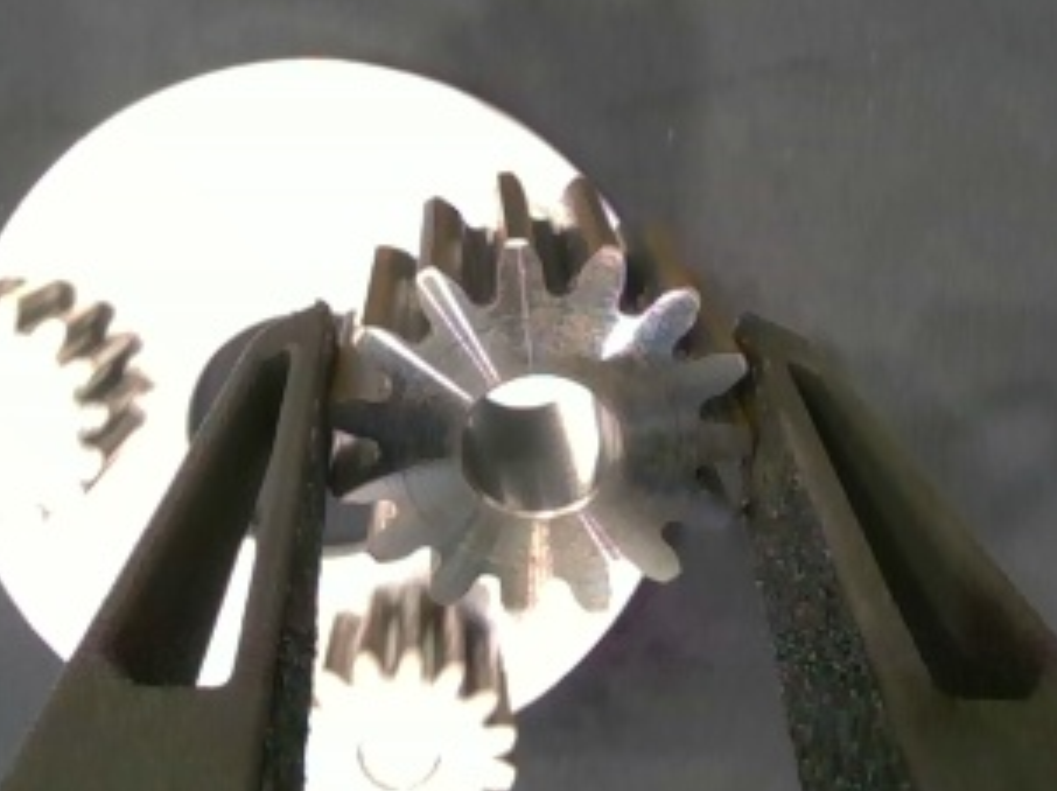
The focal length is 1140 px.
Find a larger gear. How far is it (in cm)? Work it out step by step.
Location: (540, 435)
Edges: (530, 608), (548, 223)
Apparent size = √((548 − 530)² + (608 − 223)²) = 385 px
Real size ≈ 3.9 cm
Distance from the camera = focal length × real size / apparent size = 1140 × 3.9 / 385 = 11.5 cm
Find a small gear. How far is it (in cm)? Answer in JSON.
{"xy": [1, 390], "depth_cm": 18.4}
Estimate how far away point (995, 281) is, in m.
0.218
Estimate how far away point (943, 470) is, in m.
0.227
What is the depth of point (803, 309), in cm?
21.8
